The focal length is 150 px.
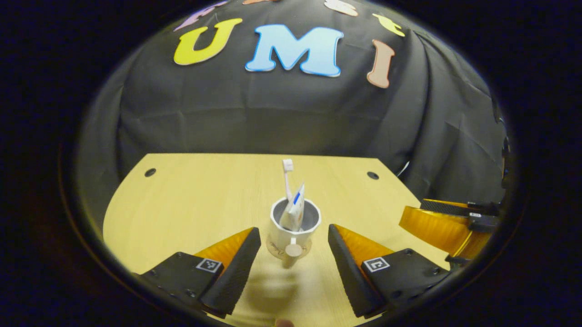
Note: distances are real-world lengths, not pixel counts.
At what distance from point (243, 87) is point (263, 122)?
0.183 metres

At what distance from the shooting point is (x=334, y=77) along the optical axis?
447 millimetres

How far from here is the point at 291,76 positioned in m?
0.441

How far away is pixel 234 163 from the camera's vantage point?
0.436m

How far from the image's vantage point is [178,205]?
0.834ft

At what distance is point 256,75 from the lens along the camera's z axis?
423mm

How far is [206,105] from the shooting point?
460mm

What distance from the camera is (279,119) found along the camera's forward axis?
0.541 meters

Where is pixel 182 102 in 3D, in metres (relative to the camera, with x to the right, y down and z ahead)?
(-0.452, -0.298, 0.421)

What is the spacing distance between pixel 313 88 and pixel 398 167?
59.1 cm

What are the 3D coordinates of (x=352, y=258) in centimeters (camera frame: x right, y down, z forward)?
(4.1, 7.1, 7.3)

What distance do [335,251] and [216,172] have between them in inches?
15.28

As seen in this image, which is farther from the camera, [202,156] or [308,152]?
[308,152]

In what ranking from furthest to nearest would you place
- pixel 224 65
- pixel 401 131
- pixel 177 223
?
pixel 401 131 → pixel 224 65 → pixel 177 223

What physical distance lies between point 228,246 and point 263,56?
58.9cm

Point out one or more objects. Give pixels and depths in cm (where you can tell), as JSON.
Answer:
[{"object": "pale wooden desktop", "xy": [195, 200], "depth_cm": 28.1}, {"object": "thin round coaster", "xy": [273, 249]}]

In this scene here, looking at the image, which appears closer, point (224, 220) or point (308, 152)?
point (224, 220)

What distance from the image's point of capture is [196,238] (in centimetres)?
20.3
